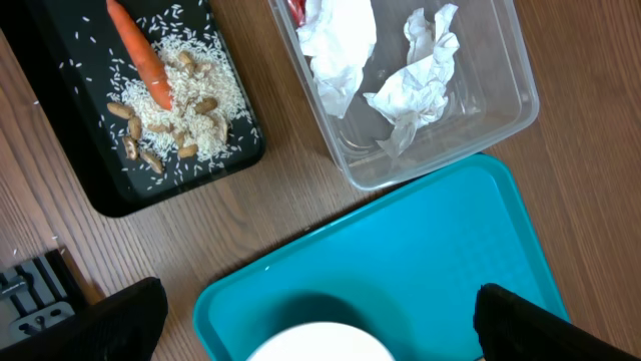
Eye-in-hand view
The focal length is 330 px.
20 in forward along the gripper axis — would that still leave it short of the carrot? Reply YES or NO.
NO
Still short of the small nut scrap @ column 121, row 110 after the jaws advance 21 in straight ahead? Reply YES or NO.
NO
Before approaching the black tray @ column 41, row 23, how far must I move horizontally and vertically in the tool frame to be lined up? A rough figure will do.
left: 11 in and up: 3 in
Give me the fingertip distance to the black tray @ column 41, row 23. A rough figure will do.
16 in
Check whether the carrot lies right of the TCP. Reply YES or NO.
NO
